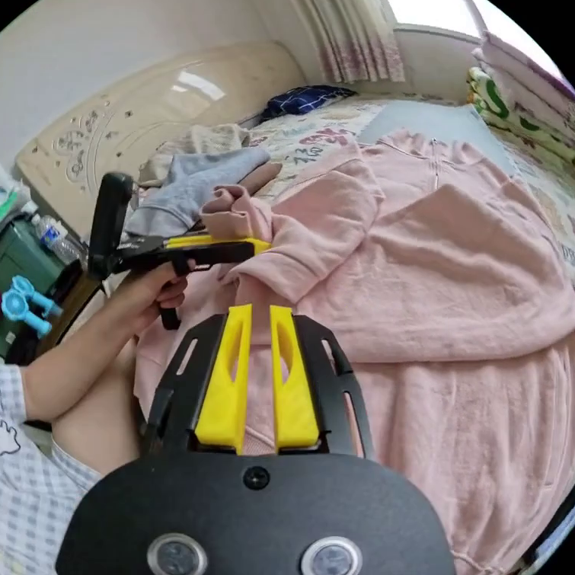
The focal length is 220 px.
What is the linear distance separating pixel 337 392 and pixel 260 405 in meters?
0.150

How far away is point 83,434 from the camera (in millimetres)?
197

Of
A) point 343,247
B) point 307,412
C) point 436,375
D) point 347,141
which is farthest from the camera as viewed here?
point 347,141

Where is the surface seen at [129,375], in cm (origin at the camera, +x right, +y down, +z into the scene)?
(-29.7, 16.2, 31.2)

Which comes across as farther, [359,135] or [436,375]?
[359,135]

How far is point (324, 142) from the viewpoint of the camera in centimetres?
63.2

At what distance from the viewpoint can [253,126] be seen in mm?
1220

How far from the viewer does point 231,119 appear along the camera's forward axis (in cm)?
110.2

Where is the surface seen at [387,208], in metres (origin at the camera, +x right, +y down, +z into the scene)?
(0.157, -0.125, 0.313)

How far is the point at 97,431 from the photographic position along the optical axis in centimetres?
21.8

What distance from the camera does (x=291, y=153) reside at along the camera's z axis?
0.637 m

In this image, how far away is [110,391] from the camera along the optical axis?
0.271 metres

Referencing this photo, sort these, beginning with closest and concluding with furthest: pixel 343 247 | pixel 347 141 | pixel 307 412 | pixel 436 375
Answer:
pixel 307 412 → pixel 436 375 → pixel 343 247 → pixel 347 141

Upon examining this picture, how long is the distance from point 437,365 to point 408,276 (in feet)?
0.346

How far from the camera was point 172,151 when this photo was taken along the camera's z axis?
0.708 m

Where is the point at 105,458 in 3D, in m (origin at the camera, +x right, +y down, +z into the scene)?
(-0.303, 0.285, 0.201)

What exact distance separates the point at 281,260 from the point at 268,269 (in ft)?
0.056

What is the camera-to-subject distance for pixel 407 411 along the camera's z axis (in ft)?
0.513

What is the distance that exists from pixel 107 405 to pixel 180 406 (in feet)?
1.247

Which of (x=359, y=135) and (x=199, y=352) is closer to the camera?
(x=199, y=352)

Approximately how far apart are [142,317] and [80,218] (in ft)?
3.200

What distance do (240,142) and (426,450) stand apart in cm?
102.3

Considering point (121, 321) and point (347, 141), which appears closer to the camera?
point (121, 321)
